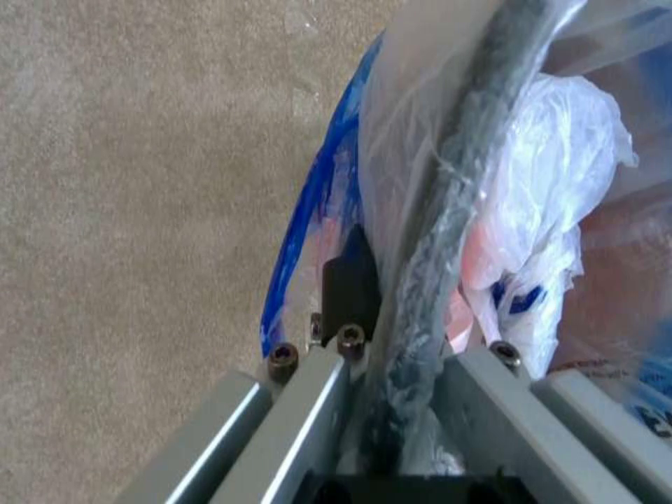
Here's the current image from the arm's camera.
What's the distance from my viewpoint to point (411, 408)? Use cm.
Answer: 9.5 cm
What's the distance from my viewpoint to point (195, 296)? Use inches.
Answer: 16.2 in
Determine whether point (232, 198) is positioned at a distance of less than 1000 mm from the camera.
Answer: yes
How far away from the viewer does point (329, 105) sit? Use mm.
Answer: 463 mm
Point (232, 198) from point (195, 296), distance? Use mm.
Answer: 100 mm
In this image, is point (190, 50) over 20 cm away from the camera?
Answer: yes
